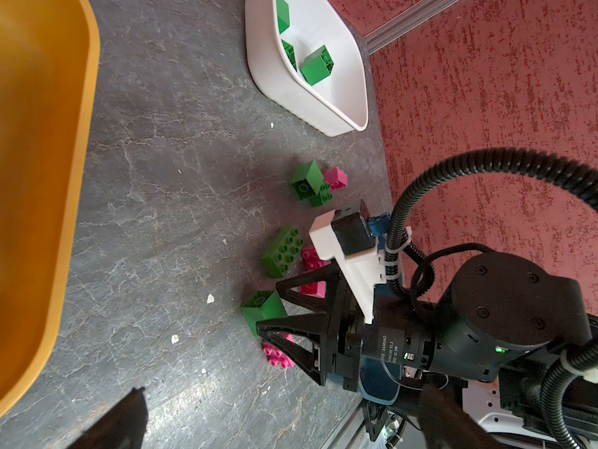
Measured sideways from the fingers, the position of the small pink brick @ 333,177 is 8.9 cm right.
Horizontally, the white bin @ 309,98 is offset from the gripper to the right.
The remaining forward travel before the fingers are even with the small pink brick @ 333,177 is 39.3 cm.
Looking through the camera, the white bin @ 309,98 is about 37.4 cm away.
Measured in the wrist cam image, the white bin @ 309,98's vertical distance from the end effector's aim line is 8.5 cm up.
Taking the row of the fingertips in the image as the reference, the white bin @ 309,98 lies above it.
